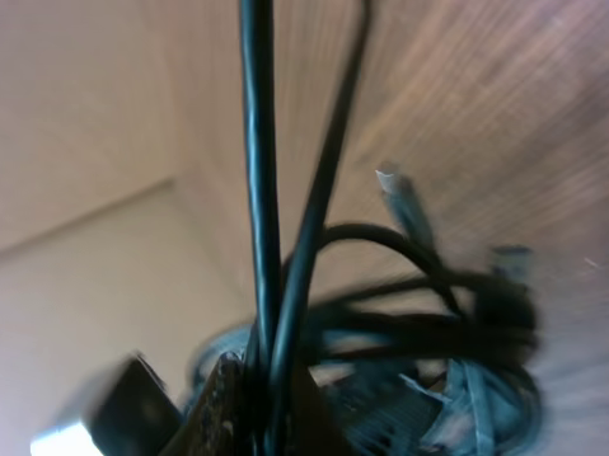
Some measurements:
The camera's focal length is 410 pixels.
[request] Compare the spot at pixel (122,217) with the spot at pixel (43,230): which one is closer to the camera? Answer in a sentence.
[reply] The spot at pixel (43,230) is in front.
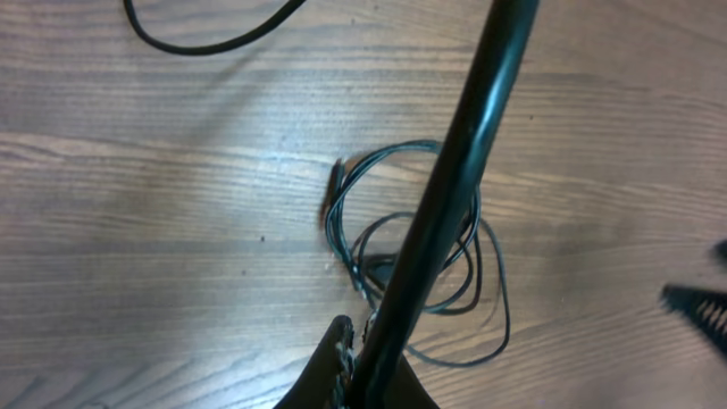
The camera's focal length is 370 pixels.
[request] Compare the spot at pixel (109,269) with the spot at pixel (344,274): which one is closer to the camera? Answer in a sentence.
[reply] The spot at pixel (109,269) is in front.
